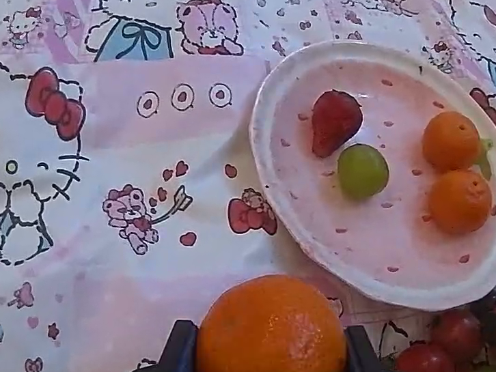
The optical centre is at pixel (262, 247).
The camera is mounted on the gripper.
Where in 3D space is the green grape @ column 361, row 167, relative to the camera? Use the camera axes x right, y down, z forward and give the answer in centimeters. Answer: (5.6, -3.6, 24.5)
